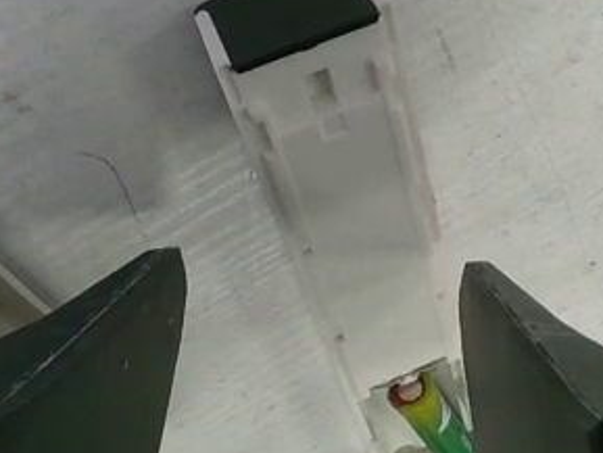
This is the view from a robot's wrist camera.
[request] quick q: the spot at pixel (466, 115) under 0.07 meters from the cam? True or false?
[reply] false
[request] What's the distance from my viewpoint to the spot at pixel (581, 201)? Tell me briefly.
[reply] About 0.196 meters.
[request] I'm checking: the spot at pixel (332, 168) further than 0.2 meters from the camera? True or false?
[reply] false
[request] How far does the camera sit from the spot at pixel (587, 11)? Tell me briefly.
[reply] Around 0.161 meters.
